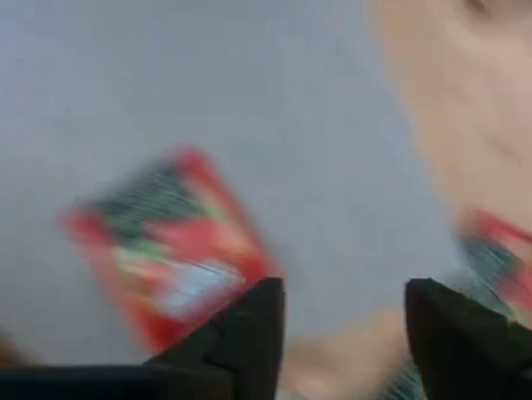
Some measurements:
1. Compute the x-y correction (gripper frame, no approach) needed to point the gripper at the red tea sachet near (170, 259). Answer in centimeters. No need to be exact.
The in-plane displacement from the gripper axis to the red tea sachet near (170, 259) amounts to 7 cm left and 2 cm down.
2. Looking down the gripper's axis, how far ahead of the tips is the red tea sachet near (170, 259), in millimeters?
The red tea sachet near (170, 259) is 62 mm ahead.
